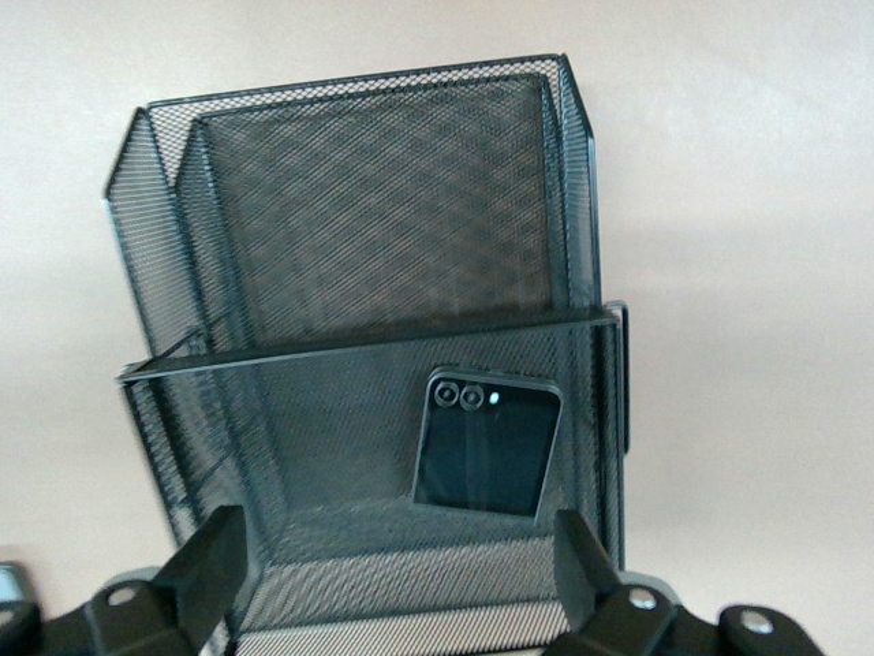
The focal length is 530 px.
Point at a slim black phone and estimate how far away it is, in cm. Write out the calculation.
Position in the image: (489, 424)
Opposite edges: (421, 433), (551, 450)
Size in pixels = sqrt((551 - 421)^2 + (450 - 433)^2) = 131 px
Physical size: about 7.0 cm
Depth = focal length * physical size / size in pixels = 530 * 7.0 / 131 = 28.3 cm
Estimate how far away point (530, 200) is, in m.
0.384
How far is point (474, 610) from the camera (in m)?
0.335
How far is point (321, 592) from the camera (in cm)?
36.3
